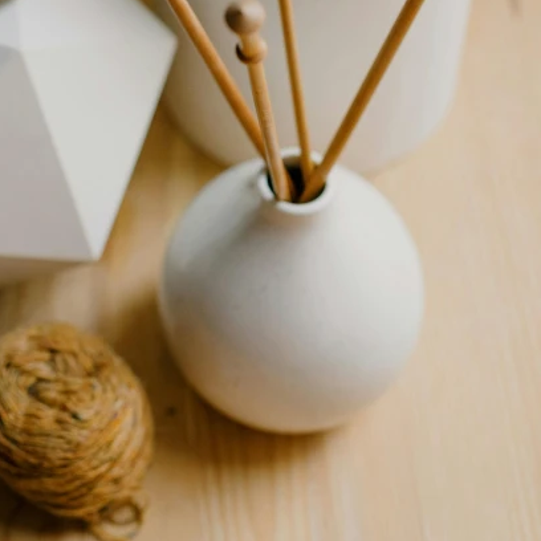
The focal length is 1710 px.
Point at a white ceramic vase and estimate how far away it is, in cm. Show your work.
Location: (289, 299)
Edges: (165, 272), (419, 325)
Size in pixels = √((419 − 165)² + (325 − 272)²) = 259 px
True size ≈ 10.3 cm
Distance from the camera = focal length × true size ÷ size in pixels = 1710 × 10.3 ÷ 259 = 68.0 cm
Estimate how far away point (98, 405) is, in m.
0.682
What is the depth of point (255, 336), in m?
0.670
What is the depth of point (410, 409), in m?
0.737
